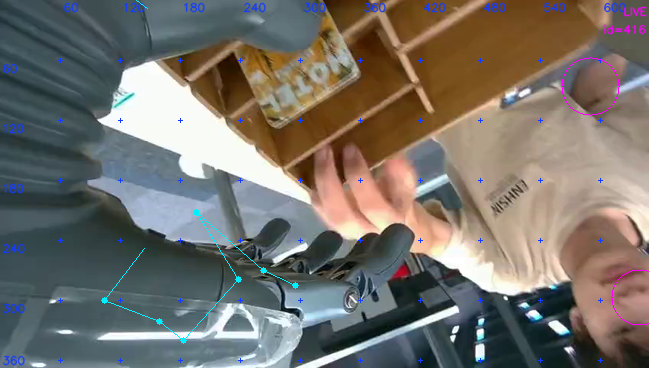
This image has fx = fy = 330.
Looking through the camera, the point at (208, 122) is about thirty-three centimetres away.
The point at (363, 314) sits ninety-four centimetres from the camera.
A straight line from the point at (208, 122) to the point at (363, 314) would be seventy-seven centimetres long.
